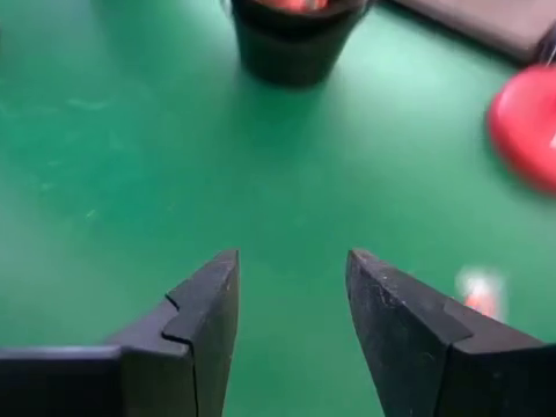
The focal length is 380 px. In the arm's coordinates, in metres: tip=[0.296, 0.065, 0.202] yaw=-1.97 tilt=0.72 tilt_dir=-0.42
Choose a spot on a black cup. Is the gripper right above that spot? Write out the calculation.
Black cup: at (290, 42)
Going straight down, the gripper lands at: (273, 322)
Error right in the image ≈ 0.012 m
Error up in the image ≈ 0.232 m
Image right, in the arm's axes = (cos(yaw), sin(yaw)) = (cos(-1.97), sin(-1.97)) = (-0.389, -0.921)
Image up, in the arm's axes = (-sin(yaw), cos(yaw)) = (0.921, -0.389)
Move = error right × image right + error up × image up = 0.012 × (-0.389, -0.921) + 0.232 × (0.921, -0.389) = (0.209, -0.101) m
New position = tip + move = (0.296, 0.065) + (0.209, -0.101) = (0.505, -0.036) m
Distance to move = √(0.209² + (-0.101)²) = 0.232 m
Lined up (within 0.02 m)? 0.232 ≥ 0.02, so no
